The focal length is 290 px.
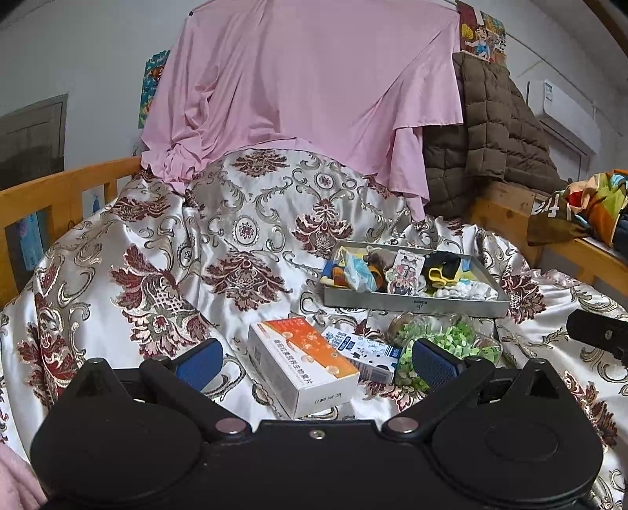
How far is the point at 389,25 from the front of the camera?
3.089 ft

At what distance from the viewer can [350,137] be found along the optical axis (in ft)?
3.61

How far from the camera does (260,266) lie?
1.756 feet

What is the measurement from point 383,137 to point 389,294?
809 mm

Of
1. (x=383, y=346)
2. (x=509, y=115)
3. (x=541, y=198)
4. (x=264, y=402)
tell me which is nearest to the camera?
(x=264, y=402)

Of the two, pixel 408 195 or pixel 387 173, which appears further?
pixel 387 173

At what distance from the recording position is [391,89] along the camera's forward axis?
1032 millimetres

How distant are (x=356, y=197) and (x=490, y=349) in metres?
0.55

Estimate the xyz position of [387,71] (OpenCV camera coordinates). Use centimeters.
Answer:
(29.8, -85.1, 102.2)

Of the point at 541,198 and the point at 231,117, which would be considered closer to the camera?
the point at 541,198

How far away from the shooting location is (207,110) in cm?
97.4

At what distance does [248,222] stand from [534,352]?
63.1 cm

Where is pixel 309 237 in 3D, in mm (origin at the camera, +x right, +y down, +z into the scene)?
(-19, -82, 717)

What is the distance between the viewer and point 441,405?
0.07 metres

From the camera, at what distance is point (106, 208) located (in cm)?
54.2

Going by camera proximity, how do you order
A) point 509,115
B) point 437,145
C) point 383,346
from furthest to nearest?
1. point 437,145
2. point 509,115
3. point 383,346

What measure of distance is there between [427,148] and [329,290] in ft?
2.36

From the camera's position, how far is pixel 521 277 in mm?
513

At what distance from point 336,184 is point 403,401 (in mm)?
631

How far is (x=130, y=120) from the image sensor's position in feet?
3.23

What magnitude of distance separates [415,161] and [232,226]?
0.62 meters

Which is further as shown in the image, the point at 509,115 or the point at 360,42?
the point at 360,42

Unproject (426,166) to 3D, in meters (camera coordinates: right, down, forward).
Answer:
(0.382, -0.366, 0.936)
